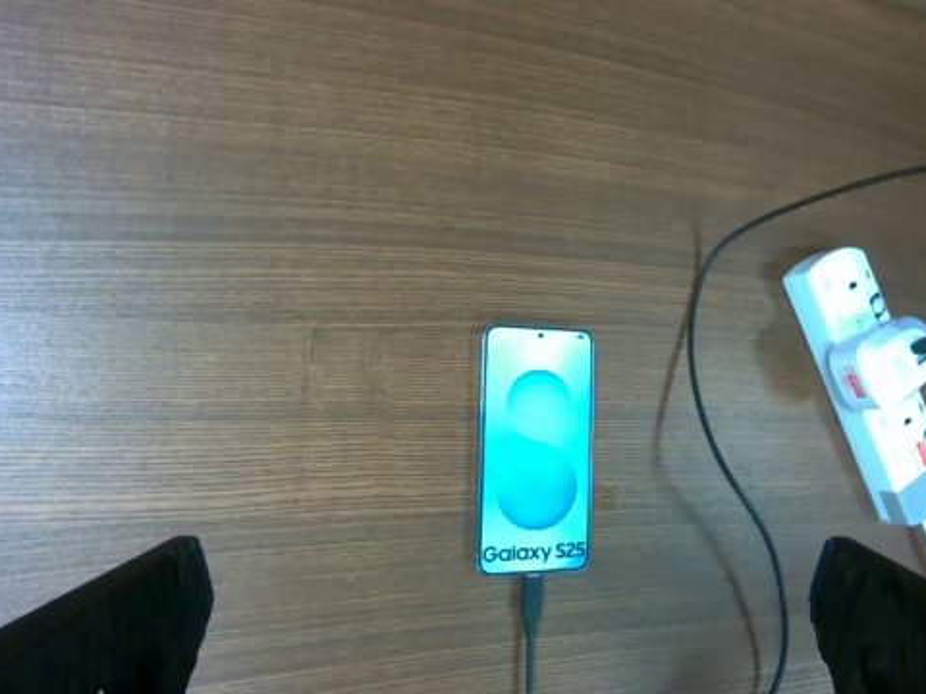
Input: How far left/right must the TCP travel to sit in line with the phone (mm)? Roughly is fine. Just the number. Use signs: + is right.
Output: 12
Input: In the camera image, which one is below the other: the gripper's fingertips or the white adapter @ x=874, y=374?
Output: the gripper's fingertips
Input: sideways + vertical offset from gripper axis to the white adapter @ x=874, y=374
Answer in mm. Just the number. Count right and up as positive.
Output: (232, -121)
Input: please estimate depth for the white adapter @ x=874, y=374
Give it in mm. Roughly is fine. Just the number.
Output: 404
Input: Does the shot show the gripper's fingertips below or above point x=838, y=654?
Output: above
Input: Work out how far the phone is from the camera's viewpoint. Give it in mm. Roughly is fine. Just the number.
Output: 377
